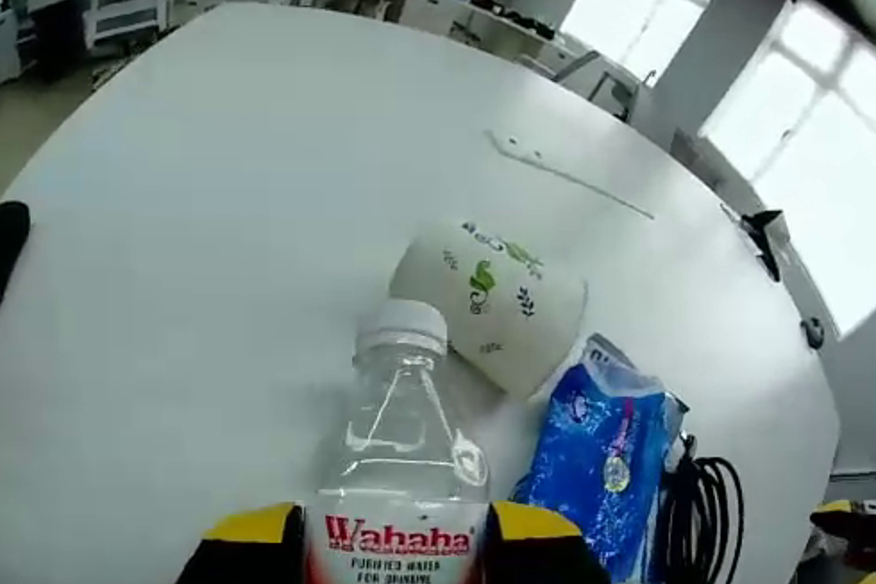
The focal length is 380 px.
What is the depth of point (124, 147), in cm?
20.9
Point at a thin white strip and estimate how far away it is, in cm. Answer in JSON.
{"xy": [571, 174], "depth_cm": 39.2}
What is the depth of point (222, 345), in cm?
16.2
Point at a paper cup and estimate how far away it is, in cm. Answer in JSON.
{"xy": [487, 304], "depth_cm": 15.5}
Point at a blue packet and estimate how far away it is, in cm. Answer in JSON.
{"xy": [606, 459], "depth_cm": 16.0}
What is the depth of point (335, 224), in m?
0.222
